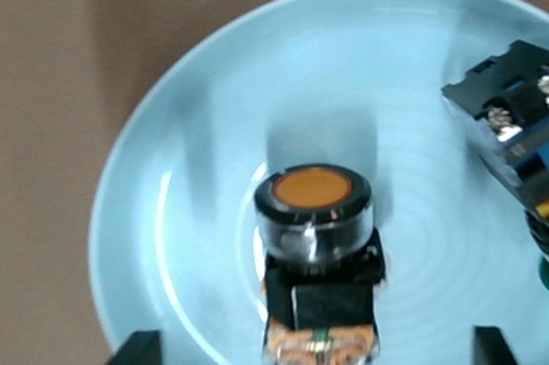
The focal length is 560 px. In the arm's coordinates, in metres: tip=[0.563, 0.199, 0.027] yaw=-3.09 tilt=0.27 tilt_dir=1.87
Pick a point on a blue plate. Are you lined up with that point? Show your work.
Blue plate: pixel (330, 74)
Spot straight below the gripper: (320, 329)
Error right in the picture ≈ 0.006 m
Error up in the picture ≈ 0.072 m
Picture right, in the arm's axes = (cos(yaw), sin(yaw)) = (cos(-3.09), sin(-3.09)) = (-0.999, -0.052)
Picture up, in the arm's axes = (-sin(yaw), cos(yaw)) = (0.052, -0.999)
Move = error right × picture right + error up × picture up = 0.006 × (-0.999, -0.052) + 0.072 × (0.052, -0.999) = (-0.002, -0.072) m
Goal = tip + move = (0.563, 0.199) + (-0.002, -0.072) = (0.561, 0.127) m
Length of the move = √((-0.002)² + (-0.072)²) = 0.072 m
Lined up (within 0.02 m)? 0.072 ≥ 0.02, so no
